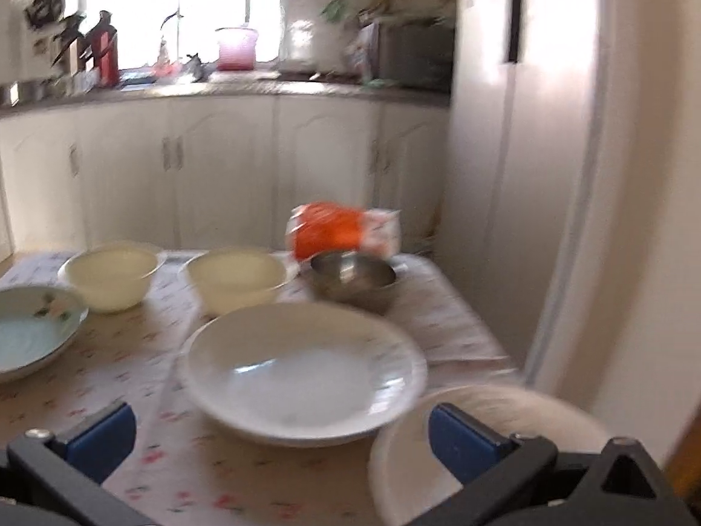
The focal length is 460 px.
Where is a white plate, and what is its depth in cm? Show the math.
Position in the image: (304, 373)
Edges: (178, 372), (427, 372)
Apparent size = 427 − 178 = 249 px
True size ≈ 17.7 cm
Depth = focal length × true size ÷ apparent size = 460 × 17.7 ÷ 249 = 32.7 cm
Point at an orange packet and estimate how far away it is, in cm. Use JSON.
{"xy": [327, 235], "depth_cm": 49.5}
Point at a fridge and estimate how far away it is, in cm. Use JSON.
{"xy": [528, 118], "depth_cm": 71.0}
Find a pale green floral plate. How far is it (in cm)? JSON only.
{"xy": [5, 333], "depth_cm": 37.1}
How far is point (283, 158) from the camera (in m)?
1.53
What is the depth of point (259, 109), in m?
1.45
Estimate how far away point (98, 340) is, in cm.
38.2
